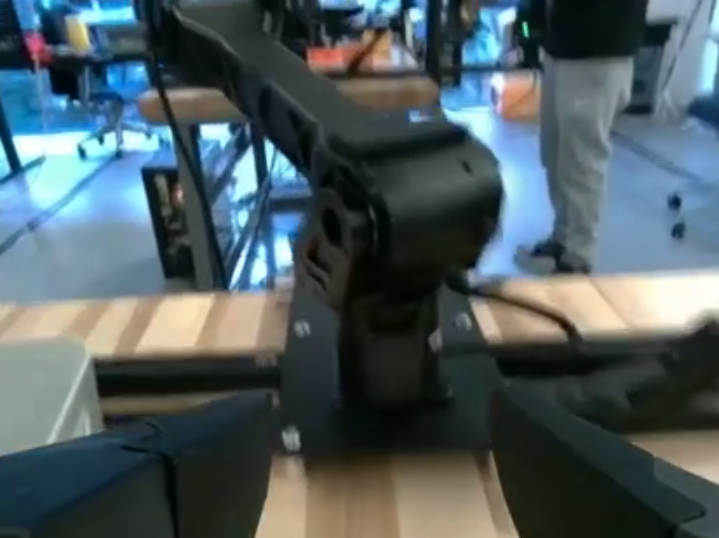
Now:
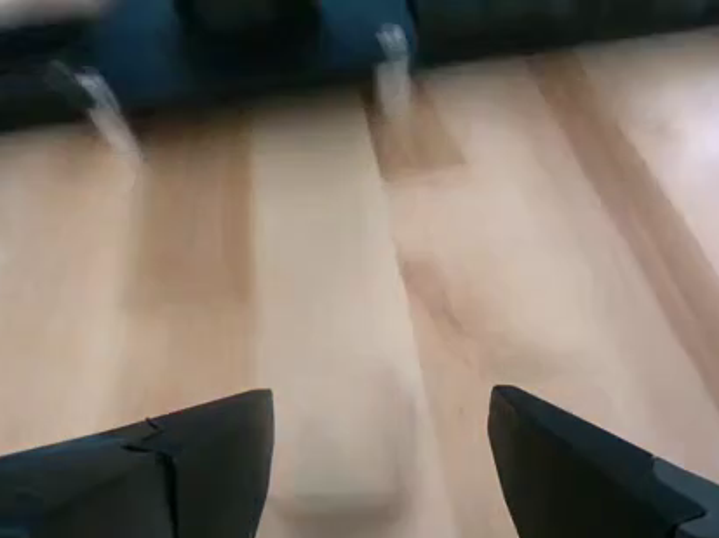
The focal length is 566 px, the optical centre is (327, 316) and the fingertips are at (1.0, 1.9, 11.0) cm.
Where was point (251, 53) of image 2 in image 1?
[399, 422]
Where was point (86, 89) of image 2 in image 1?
[281, 439]
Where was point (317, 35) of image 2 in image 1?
[444, 411]
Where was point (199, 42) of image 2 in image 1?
[360, 413]
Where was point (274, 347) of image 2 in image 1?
out of view
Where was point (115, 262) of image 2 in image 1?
out of view
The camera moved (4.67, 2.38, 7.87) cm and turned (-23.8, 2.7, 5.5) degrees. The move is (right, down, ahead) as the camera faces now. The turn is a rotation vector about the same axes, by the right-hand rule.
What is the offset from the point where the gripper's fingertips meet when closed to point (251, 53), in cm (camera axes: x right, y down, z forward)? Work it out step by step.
Match in image 1: (399, 422)
Lens distortion: small
With the camera's turn undone = (399, 422) rotated by (23.8, -2.7, -5.5) degrees = (371, 177)
Shift in y = 177 - 53 = 124 px
Pixels from centre = 177 - 316 = -139 px
Depth = (focal length · move down - pixels from centre · move ahead) / shift = (566 · 2.38 - (-139) · 7.87) / 124 = (1347.08 - (-1093.93)) / 124 = 2441.01 / 124 = 19.7 cm
Right of the camera = (x - centre x) · depth / focal length = (251 - 327) · 19.7 / 566 = -2.6 cm
Down from the camera = (y - centre y) · depth / focal length = (53 - 316) · 19.7 / 566 = -9.2 cm
Offset = (right, down, depth) - fingertips = (-2.6, -9.2, 19.7) - (1.0, 1.9, 11.0) = (-3.6, -11.1, 8.7) cm
Is that point where the fingertips would close? no
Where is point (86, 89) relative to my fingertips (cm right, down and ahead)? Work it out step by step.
Match in image 1: (281, 439)
Lens distortion: small
With the camera's turn undone = (281, 439) rotated by (23.8, -2.7, -5.5) degrees = (255, 206)
Shift in x = 255 - 86 = 169 px
Pixels from centre = 255 - 327 = -72 px
Depth = (focal length · move right - pixels from centre · move ahead) / shift = (566 · 4.67 - (-72) · 7.87) / 169 = (2643.22 - (-566.64)) / 169 = 3209.86 / 169 = 19.0 cm
Right of the camera = (x - centre x) · depth / focal length = (86 - 327) · 19.0 / 566 = -8.1 cm
Down from the camera = (y - centre y) · depth / focal length = (89 - 316) · 19.0 / 566 = -7.6 cm
Offset = (right, down, depth) - fingertips = (-8.1, -7.6, 19.0) - (1.0, 1.9, 11.0) = (-9.1, -9.5, 8.0) cm
Is that point where the fingertips would close? no
